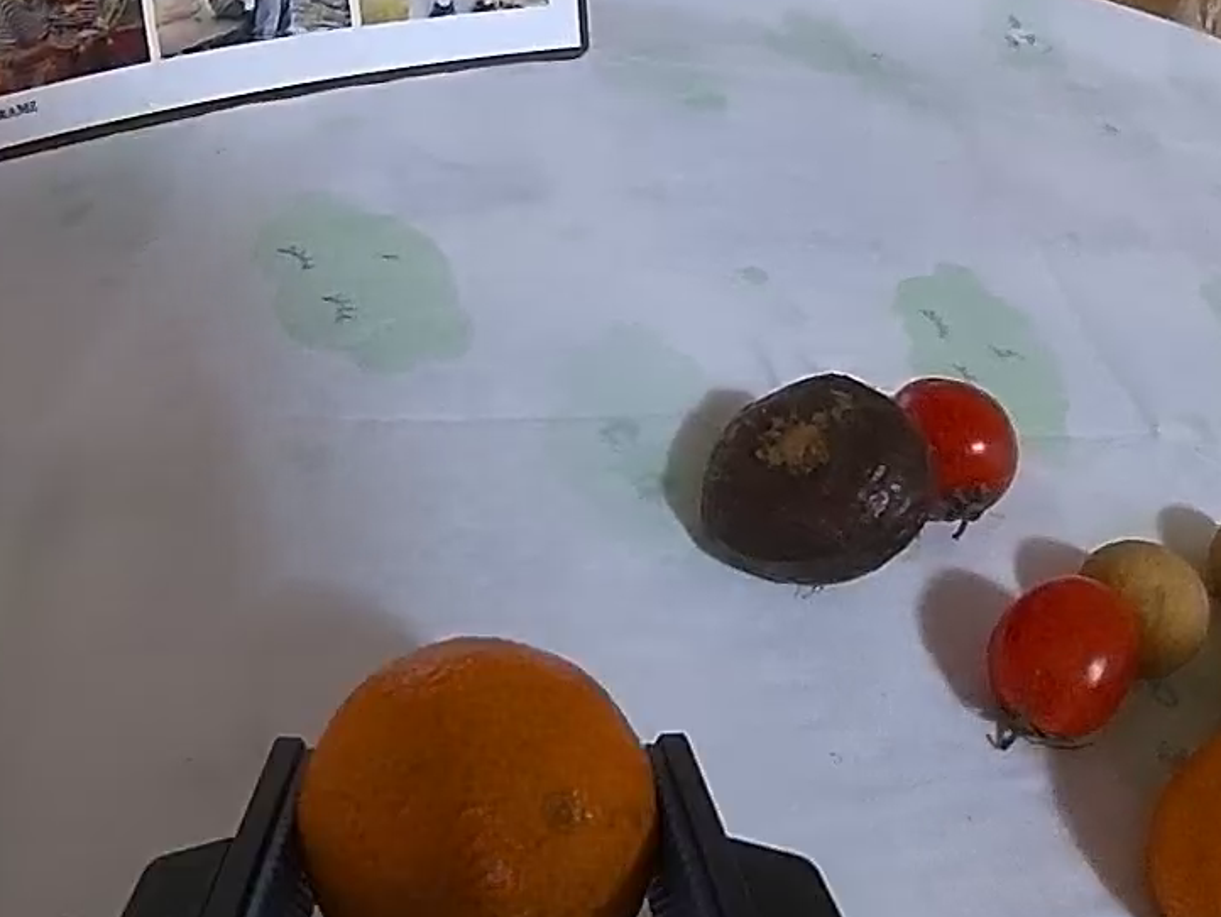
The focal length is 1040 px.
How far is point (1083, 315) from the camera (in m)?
0.254
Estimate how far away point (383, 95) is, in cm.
31.8
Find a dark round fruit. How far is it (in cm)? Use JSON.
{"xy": [824, 471], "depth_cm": 17.7}
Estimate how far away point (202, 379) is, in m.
0.220
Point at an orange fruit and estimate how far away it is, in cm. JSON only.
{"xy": [476, 814], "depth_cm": 9.4}
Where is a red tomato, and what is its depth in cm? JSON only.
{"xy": [1067, 638], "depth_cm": 15.4}
